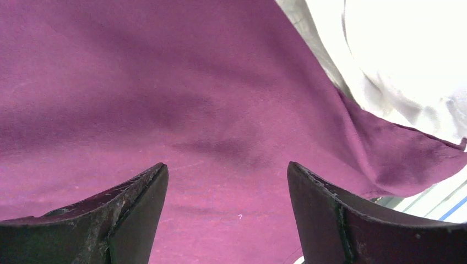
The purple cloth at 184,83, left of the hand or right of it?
left
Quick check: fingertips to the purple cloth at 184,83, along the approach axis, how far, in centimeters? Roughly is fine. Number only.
5
